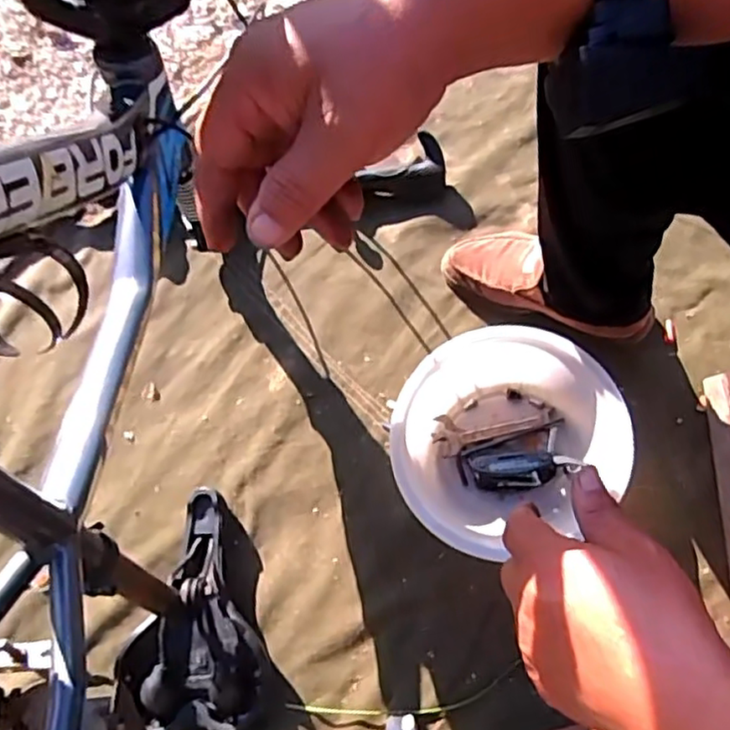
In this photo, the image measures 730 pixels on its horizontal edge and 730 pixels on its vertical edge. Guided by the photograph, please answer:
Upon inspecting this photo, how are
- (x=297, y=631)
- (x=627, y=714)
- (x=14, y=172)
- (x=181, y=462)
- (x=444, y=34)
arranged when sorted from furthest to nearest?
1. (x=181, y=462)
2. (x=297, y=631)
3. (x=14, y=172)
4. (x=444, y=34)
5. (x=627, y=714)

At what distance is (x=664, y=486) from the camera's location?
70.7cm

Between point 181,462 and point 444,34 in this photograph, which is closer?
point 444,34

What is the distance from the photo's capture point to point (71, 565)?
1.479ft

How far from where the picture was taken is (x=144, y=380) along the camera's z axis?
82.8 centimetres

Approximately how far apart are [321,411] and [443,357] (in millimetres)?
163

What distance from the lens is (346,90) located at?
0.28 m

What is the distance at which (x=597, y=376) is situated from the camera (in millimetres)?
683

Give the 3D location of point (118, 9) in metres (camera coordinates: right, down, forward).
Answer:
(-0.209, -0.305, 0.655)

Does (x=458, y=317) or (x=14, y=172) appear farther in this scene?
(x=458, y=317)

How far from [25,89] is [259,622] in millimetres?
798

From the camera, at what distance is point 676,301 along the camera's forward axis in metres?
0.78

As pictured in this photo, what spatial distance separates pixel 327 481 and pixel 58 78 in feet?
2.36

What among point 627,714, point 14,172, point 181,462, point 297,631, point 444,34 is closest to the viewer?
point 627,714

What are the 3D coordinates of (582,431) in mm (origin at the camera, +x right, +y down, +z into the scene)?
(245, 76, 710)

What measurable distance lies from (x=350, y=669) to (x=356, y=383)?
321mm

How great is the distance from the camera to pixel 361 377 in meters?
0.79

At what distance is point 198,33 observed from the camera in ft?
3.35

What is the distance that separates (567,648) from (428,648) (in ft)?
1.45

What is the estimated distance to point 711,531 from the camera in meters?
0.68

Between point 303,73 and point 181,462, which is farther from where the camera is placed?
point 181,462

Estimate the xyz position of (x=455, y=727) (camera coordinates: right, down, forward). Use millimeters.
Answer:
(93, 378, 642)

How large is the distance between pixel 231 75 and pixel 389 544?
532 mm
